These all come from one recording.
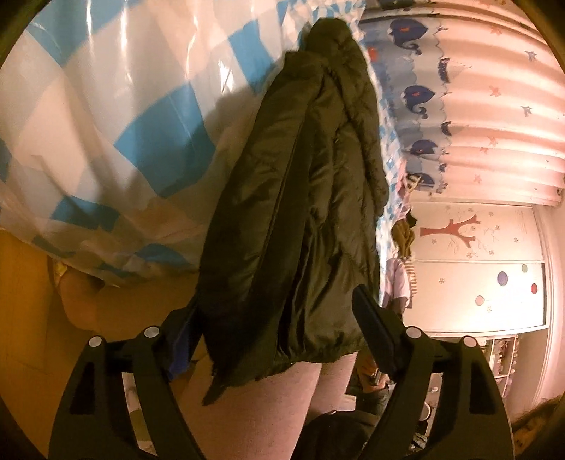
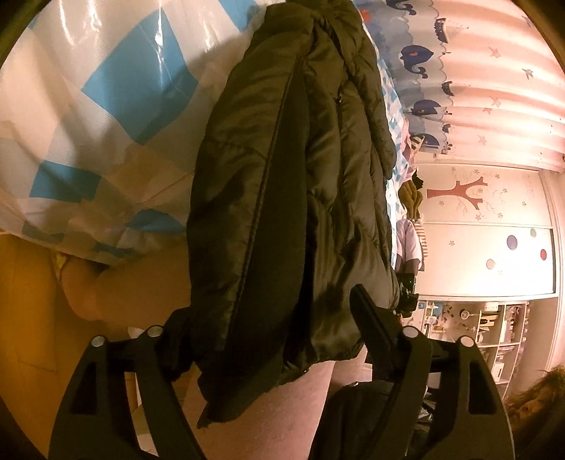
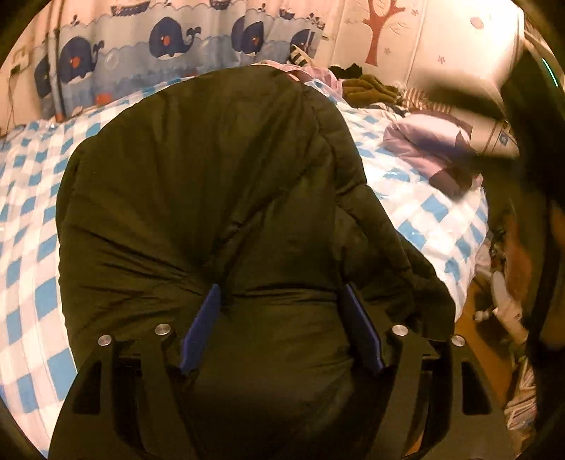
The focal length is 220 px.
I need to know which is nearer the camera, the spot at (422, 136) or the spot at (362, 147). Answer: The spot at (422, 136)
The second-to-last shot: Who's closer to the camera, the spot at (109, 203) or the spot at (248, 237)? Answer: The spot at (248, 237)
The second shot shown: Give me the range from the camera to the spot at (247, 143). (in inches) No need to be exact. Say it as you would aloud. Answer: Four inches
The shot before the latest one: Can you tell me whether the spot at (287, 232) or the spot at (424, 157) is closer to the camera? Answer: The spot at (287, 232)
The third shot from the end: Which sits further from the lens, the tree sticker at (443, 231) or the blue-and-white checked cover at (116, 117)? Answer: The tree sticker
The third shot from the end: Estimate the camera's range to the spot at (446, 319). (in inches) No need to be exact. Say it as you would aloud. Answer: Fifty-five inches
